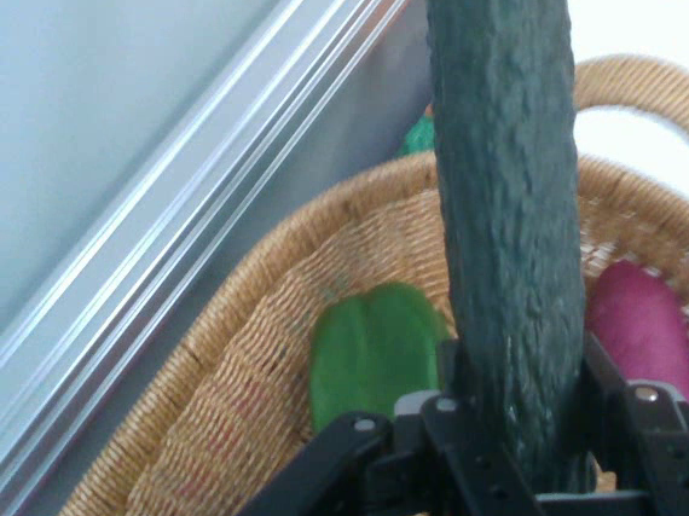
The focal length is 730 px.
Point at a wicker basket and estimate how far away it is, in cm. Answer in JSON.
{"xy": [221, 416], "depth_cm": 34.0}
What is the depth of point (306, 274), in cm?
35.0
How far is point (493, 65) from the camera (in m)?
0.137
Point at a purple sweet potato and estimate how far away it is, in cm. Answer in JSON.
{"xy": [635, 316], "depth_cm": 32.0}
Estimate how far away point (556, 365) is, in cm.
14.9
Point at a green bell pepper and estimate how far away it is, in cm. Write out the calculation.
Position in the image: (375, 340)
Opposite edges: (311, 365), (444, 339)
Size in the image = √((444 − 311)² + (365 − 339)²) = 136 px
Real size ≈ 5.7 cm
Distance = focal length × real size ÷ size in the image = 730 × 5.7 ÷ 136 = 30.6 cm
